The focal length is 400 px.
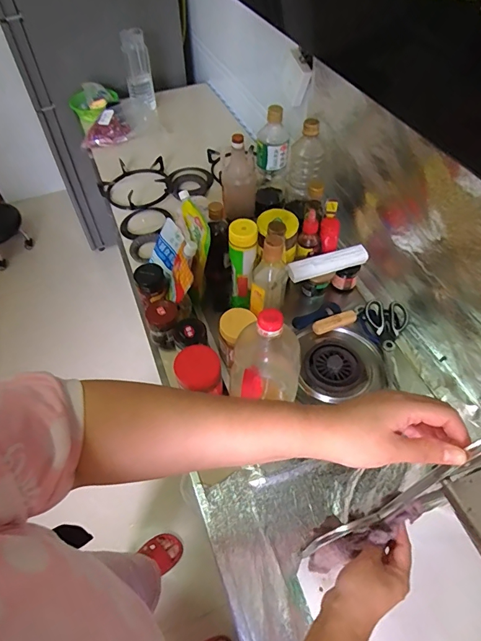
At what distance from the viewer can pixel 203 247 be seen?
0.778 metres

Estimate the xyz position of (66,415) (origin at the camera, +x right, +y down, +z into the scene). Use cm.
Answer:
(-14.2, 7.7, 31.4)

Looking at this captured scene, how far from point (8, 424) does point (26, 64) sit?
1497 mm

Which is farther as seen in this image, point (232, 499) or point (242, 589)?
point (232, 499)

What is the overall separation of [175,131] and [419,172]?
2.914 ft

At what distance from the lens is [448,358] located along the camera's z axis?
81.2cm

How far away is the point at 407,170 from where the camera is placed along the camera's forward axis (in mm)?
749

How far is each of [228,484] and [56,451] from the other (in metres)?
0.422

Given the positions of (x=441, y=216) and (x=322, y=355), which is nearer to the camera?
(x=441, y=216)

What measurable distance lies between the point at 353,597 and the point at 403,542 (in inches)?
3.80

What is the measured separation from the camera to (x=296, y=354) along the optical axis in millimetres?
577

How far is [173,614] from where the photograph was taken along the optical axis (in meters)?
1.118

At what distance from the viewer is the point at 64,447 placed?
308 mm

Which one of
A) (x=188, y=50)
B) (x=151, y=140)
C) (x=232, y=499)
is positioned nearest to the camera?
(x=232, y=499)

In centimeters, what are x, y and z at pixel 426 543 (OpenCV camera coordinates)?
(26.0, 31.3, 56.3)

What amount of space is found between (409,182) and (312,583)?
68.6 centimetres

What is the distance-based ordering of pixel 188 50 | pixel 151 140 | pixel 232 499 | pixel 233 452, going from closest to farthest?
pixel 233 452 < pixel 232 499 < pixel 151 140 < pixel 188 50

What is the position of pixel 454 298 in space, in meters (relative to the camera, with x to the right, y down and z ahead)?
(0.386, -0.039, 0.741)

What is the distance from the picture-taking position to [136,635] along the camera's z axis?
0.310 metres

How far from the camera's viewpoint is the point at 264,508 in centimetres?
64.5

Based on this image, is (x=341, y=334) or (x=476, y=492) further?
(x=341, y=334)

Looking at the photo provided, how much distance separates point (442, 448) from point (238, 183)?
2.554ft

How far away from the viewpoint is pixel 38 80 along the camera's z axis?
1360mm
